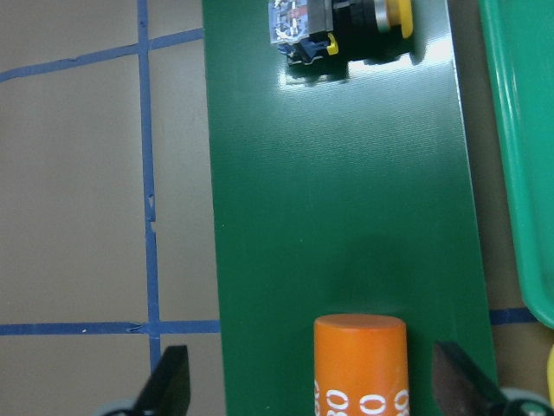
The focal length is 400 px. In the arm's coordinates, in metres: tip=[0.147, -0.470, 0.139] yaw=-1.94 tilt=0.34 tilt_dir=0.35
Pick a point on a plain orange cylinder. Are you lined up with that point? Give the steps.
Plain orange cylinder: pixel (360, 348)
Spot straight below the gripper: (323, 334)
Offset right in the picture ≈ 0.018 m
Offset up in the picture ≈ -0.006 m
Picture right, in the arm's axes = (cos(yaw), sin(yaw)) = (cos(-1.94), sin(-1.94)) = (-0.361, -0.933)
Picture up, in the arm's axes = (-sin(yaw), cos(yaw)) = (0.933, -0.361)
Move = offset right × picture right + offset up × picture up = 0.018 × (-0.361, -0.933) + (-0.006) × (0.933, -0.361) = (-0.012, -0.015) m
Target = tip + move = (0.147, -0.470) + (-0.012, -0.015) = (0.135, -0.485) m
Length of the move = √((-0.012)² + (-0.015)²) = 0.019 m
Lined up (within 0.02 m)? 0.019 < 0.02, so yes
